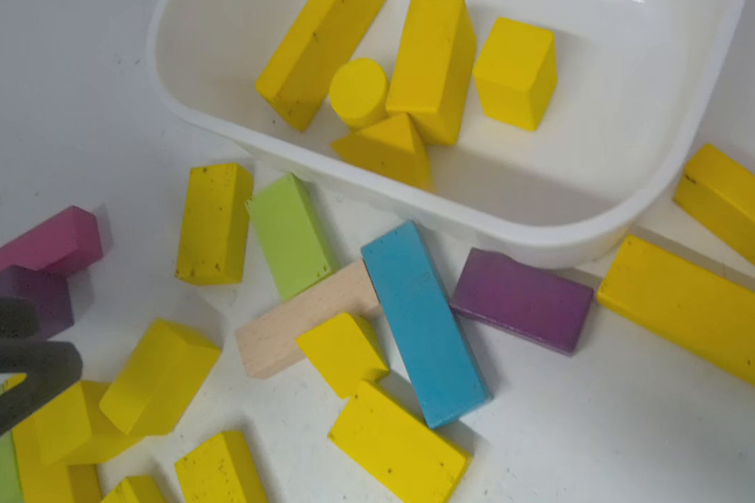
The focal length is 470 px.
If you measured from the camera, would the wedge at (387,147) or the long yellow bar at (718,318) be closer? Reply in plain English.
The long yellow bar, it seems.
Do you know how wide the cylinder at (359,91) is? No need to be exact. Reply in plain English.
Probably around 3 centimetres.
